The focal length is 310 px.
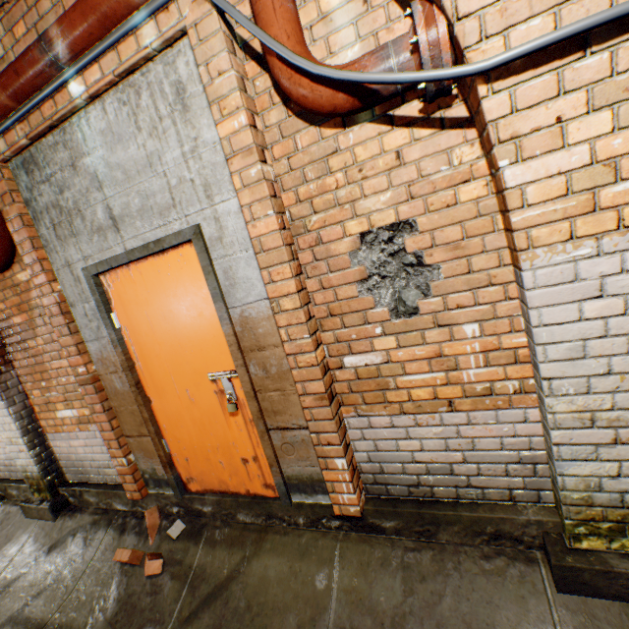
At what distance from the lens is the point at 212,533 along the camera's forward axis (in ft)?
8.97

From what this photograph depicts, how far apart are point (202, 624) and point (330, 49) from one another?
377 centimetres

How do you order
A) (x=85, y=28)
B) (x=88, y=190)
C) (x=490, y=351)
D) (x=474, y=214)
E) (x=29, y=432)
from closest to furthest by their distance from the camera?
(x=474, y=214), (x=490, y=351), (x=85, y=28), (x=88, y=190), (x=29, y=432)

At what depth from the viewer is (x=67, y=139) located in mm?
2291

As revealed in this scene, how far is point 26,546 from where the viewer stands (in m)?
3.50

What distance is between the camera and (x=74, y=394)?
3.28 meters

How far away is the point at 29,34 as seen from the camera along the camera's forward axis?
7.41 ft

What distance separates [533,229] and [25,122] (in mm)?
3341

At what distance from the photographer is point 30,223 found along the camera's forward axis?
264cm

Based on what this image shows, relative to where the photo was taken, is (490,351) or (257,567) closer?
(490,351)

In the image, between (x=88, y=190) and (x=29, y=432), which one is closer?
(x=88, y=190)

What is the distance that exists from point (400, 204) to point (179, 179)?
1428 millimetres

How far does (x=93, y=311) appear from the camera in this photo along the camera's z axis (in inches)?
106

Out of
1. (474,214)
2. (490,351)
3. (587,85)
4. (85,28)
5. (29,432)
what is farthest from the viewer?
(29,432)

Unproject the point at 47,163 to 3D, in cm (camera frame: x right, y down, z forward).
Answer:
(-205, -116, 242)

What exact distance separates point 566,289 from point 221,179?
6.34ft

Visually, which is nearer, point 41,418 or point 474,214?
point 474,214

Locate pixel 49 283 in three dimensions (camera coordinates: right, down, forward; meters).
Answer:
(-2.26, -0.26, 2.68)

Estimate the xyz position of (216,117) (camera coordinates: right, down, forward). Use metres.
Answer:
(-0.55, -1.11, 1.78)

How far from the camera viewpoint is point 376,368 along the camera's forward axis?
2.04 meters

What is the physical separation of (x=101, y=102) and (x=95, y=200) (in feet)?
2.15

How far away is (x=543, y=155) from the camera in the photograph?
1278mm

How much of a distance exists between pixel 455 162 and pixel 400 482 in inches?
80.4
